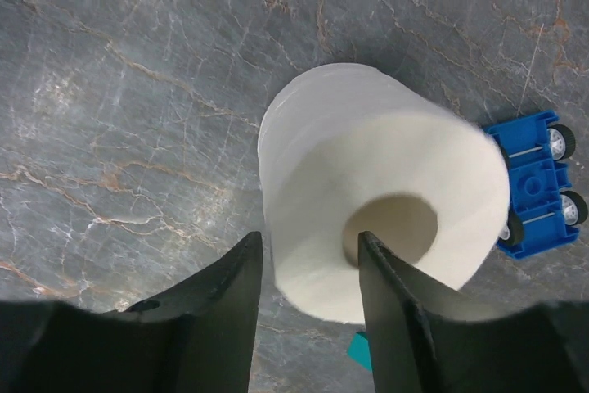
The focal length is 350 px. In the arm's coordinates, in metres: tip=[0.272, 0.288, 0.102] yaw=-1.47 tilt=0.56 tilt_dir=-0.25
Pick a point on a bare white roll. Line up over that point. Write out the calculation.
Bare white roll: at (360, 143)
Going straight down, the gripper lands at: (311, 238)
Gap right in the image ≈ 0.014 m
Gap up in the image ≈ 0.043 m
Image right, in the arm's axes = (cos(yaw), sin(yaw)) = (cos(-1.47), sin(-1.47)) = (0.101, -0.995)
Image up, in the arm's axes = (-sin(yaw), cos(yaw)) = (0.995, 0.101)
Move = gap right * image right + gap up * image up = 0.014 * (0.101, -0.995) + 0.043 * (0.995, 0.101) = (0.044, -0.010) m
New position = tip + move = (0.272, 0.288) + (0.044, -0.010) = (0.316, 0.278) m
Length of the move = sqrt(0.044^2 + (-0.010)^2) = 0.045 m
Already lined up (within 0.02 m)? 0.045 >= 0.02, so no
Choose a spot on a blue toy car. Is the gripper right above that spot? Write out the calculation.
Blue toy car: at (536, 142)
Going straight down, the gripper lands at: (311, 238)
Gap right in the image ≈ 0.176 m
Gap up in the image ≈ 0.017 m
Image right, in the arm's axes = (cos(yaw), sin(yaw)) = (cos(-1.47), sin(-1.47)) = (0.101, -0.995)
Image up, in the arm's axes = (-sin(yaw), cos(yaw)) = (0.995, 0.101)
Move = gap right * image right + gap up * image up = 0.176 * (0.101, -0.995) + 0.017 * (0.995, 0.101) = (0.035, -0.173) m
New position = tip + move = (0.272, 0.288) + (0.035, -0.173) = (0.307, 0.115) m
Length of the move = sqrt(0.035^2 + (-0.173)^2) = 0.177 m
Lined up (within 0.02 m)? 0.177 >= 0.02, so no
